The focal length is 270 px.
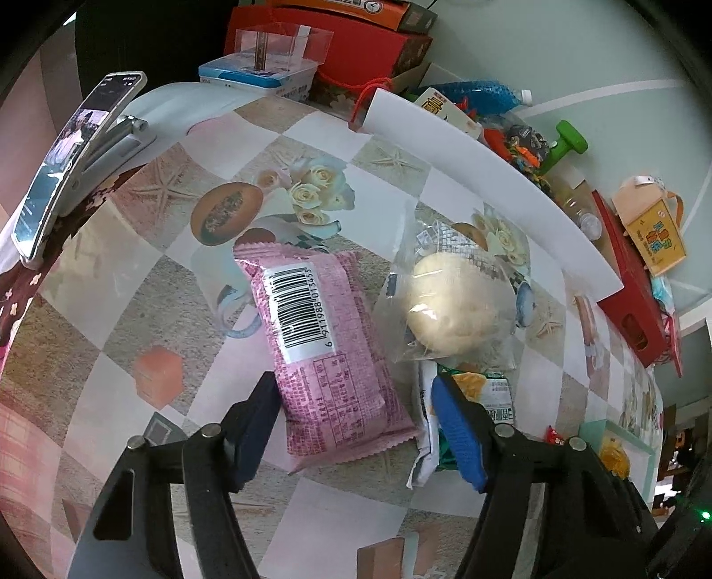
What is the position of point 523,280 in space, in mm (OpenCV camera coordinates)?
(149, -23, 208)

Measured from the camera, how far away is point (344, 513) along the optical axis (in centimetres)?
10.8

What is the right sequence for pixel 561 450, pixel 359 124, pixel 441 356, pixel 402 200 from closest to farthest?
pixel 561 450, pixel 441 356, pixel 402 200, pixel 359 124

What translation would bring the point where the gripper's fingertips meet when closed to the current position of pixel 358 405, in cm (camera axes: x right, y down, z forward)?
(0.2, 0.4, -2.9)

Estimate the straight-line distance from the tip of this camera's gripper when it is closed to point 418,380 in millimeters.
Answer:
33

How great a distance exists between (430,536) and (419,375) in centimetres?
10.1

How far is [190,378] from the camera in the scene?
0.11 meters

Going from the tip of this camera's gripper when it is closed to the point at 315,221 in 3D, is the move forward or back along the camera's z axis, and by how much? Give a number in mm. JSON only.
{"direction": "forward", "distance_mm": 35}

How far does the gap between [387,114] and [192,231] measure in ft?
0.73

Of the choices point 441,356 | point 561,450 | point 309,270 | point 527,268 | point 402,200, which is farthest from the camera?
point 527,268

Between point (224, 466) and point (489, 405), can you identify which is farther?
point (489, 405)

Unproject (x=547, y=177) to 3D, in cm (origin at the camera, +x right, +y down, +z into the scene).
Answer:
(40.1, -26.8, 41.8)

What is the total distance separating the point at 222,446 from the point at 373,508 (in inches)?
3.62

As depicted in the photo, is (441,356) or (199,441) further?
(441,356)

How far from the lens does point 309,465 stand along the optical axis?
0.10m

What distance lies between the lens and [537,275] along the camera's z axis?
0.22 m

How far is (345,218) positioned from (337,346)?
3.97 inches

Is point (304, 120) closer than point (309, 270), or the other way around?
point (309, 270)

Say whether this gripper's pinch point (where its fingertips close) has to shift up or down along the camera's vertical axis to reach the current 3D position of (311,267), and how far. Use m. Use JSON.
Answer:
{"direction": "up", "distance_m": 0.051}

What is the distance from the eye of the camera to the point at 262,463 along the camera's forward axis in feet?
0.35

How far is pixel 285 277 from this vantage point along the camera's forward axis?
4.20 inches

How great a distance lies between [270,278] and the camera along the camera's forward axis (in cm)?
10.5

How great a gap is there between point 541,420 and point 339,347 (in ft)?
0.59

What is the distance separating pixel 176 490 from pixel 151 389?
0.05 m

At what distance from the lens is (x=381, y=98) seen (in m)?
0.22

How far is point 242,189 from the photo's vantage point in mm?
159

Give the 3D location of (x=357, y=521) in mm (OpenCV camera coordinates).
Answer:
(1, 110, 108)
